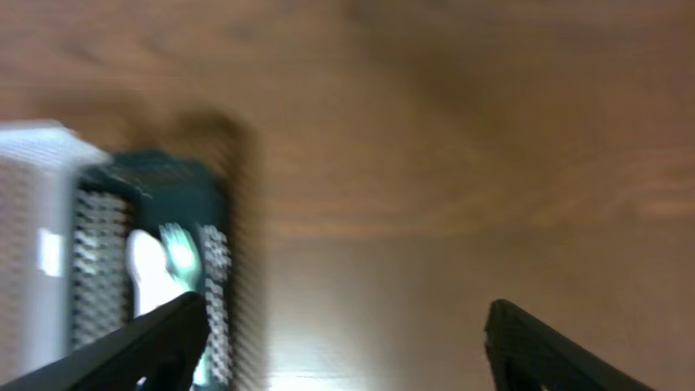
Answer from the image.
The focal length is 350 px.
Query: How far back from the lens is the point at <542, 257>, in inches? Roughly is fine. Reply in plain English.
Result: From the viewpoint of this photo, the point at <542, 257> is 14 in away.
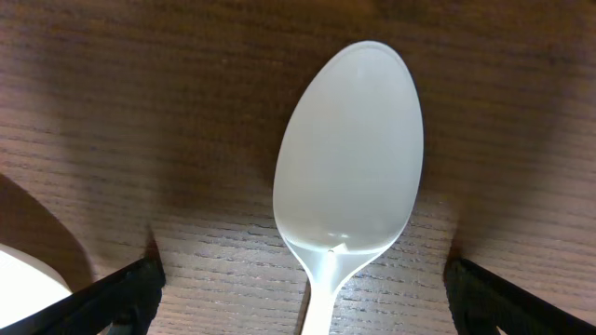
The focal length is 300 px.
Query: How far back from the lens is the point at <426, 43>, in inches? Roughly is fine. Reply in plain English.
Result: From the viewpoint of this photo, the point at <426, 43> is 3 in away.
